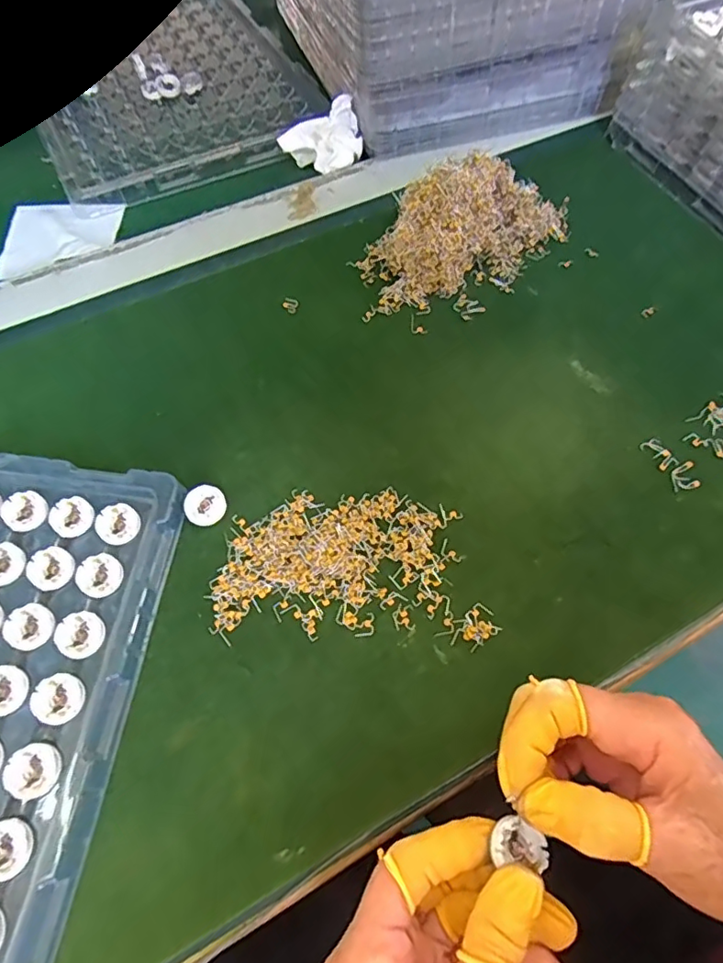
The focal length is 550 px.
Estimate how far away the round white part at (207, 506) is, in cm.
32.4
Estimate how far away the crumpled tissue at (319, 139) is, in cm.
47.7
